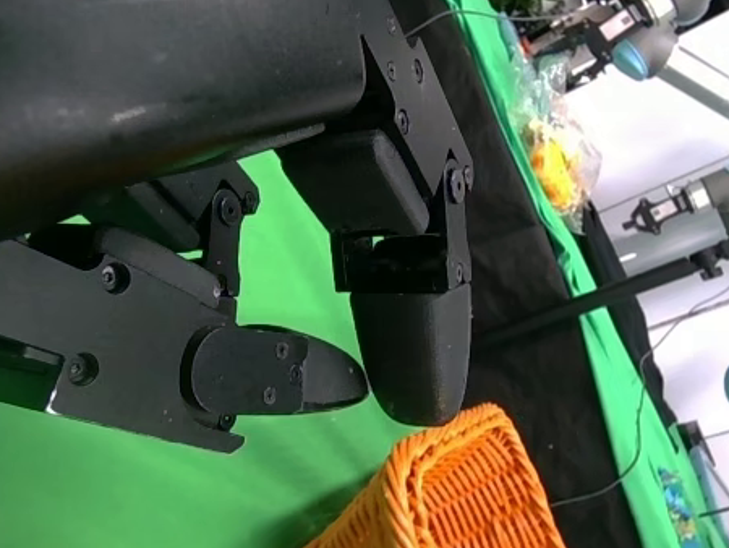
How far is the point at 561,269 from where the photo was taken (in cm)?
84.7

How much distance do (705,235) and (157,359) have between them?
1681 millimetres

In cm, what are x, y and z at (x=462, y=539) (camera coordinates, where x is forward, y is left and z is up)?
(38.1, -5.9, -16.1)

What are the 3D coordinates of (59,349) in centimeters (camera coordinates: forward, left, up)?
(7.9, 3.8, -0.9)

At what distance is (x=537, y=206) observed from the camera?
86.4 centimetres

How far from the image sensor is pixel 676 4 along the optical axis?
1.00 m

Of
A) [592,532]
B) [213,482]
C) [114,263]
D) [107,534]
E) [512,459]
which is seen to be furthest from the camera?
[592,532]

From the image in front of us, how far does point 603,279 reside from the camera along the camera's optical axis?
113.5 centimetres

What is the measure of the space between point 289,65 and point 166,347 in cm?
4.4

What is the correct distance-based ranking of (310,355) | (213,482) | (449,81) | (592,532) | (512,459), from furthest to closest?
(449,81) > (592,532) > (512,459) > (213,482) > (310,355)

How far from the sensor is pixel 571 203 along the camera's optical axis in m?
0.95

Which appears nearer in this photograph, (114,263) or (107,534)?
(114,263)

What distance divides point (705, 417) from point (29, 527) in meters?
1.96

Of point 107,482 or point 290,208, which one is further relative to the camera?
point 290,208

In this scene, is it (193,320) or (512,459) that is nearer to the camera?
(193,320)

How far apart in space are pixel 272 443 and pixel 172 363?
0.23 metres

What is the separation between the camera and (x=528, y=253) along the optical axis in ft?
2.79

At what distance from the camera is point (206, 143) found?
69 millimetres

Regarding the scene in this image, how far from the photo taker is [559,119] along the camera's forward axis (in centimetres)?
96.4

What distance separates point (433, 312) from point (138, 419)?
0.06 meters

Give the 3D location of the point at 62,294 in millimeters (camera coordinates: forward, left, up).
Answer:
(79, 37, -3)

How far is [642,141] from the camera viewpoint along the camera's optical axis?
181.1cm

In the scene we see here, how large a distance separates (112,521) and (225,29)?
0.675ft
